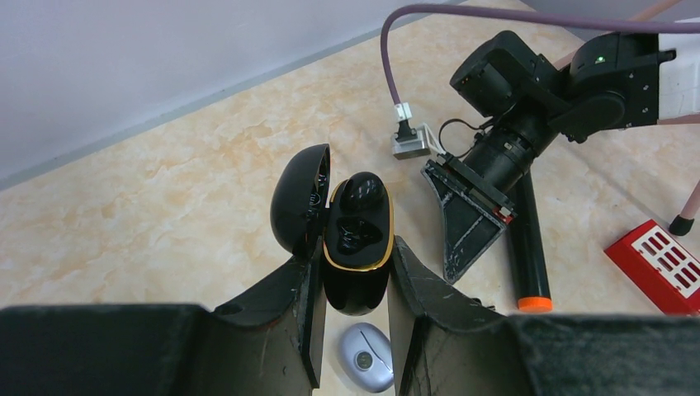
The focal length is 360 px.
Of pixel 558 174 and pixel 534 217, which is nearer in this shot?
pixel 534 217

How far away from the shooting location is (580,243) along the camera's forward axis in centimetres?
44.6

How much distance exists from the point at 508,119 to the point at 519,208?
5.07 inches

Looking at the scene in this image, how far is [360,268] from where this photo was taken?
106 mm

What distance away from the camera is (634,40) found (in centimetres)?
28.6

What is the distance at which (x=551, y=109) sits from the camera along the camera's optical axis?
32.2cm

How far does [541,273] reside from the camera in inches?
15.14

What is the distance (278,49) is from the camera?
55.6cm

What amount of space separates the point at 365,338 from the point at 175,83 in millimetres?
412

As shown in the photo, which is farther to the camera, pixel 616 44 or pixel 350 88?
pixel 350 88

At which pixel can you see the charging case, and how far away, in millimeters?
(357, 239), 111 millimeters

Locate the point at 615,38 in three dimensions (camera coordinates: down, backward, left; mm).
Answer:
(-135, -298, -219)

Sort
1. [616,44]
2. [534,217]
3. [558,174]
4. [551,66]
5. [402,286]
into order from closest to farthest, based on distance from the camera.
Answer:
[402,286] < [616,44] < [551,66] < [534,217] < [558,174]

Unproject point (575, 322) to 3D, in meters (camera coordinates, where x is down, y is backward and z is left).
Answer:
(0.012, -0.033, -0.021)

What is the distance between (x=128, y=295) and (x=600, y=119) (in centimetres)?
46.8

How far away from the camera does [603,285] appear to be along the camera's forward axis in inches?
16.42

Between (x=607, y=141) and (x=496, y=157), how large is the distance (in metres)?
0.321

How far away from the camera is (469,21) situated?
2.255 ft
